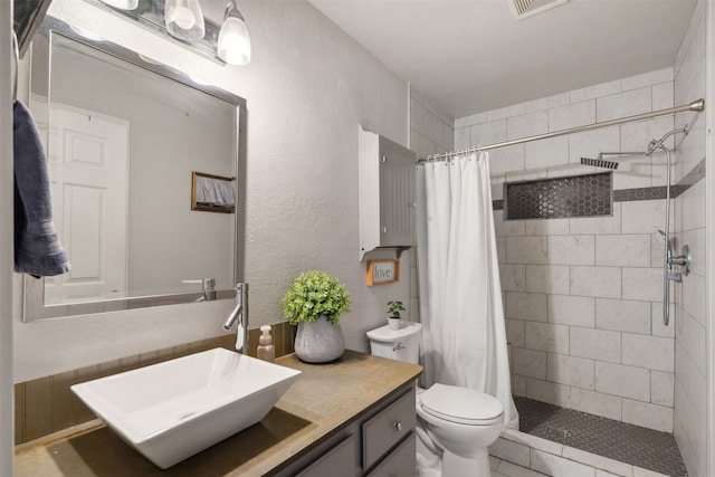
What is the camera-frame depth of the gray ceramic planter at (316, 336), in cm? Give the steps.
Edges: (294, 343), (345, 342)
Actual span across the line of sight: about 21.3 cm
Span in pixels = sqrt((345 - 294)^2 + (343 - 342)^2) = 51 px
Focal length: about 360 px
Depth = focal length * actual span / span in pixels = 360 * 21.3 / 51 = 150.4 cm
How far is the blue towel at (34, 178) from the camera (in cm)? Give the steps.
Edges: (24, 104), (27, 274)
Actual span across the line of sight: about 27.0 cm
Span in pixels = sqrt((27 - 24)^2 + (274 - 104)^2) = 170 px
Depth = focal length * actual span / span in pixels = 360 * 27.0 / 170 = 57.2 cm
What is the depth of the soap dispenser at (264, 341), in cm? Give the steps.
Edges: (266, 325), (266, 360)
Actual span across the line of sight: about 13.9 cm
Span in pixels = 360 - 325 = 35 px
Depth = focal length * actual span / span in pixels = 360 * 13.9 / 35 = 143.0 cm
